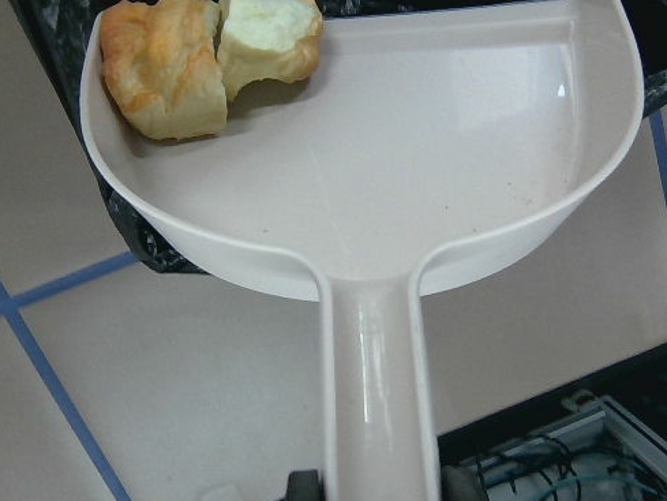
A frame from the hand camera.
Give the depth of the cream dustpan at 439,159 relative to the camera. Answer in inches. ~10.3 in
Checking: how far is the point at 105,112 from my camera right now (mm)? ~244 mm
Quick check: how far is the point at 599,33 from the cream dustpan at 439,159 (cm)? ~8.6 cm
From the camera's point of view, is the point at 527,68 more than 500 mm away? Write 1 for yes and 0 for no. 0
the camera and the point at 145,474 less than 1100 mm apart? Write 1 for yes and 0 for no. 1
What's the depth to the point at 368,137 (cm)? ~26.8 cm
